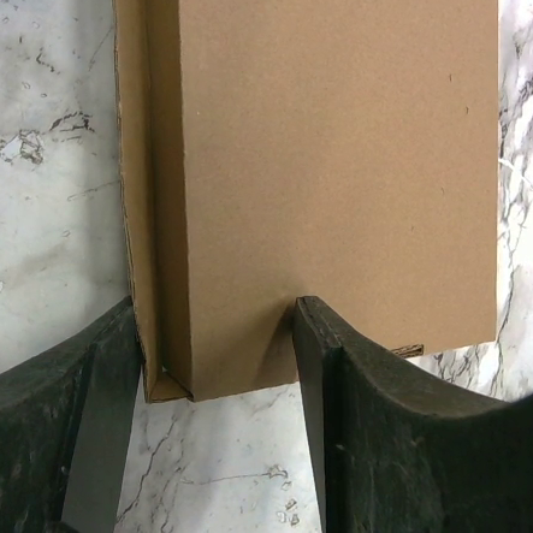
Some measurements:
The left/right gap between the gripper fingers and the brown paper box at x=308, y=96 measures 1 in to the right.
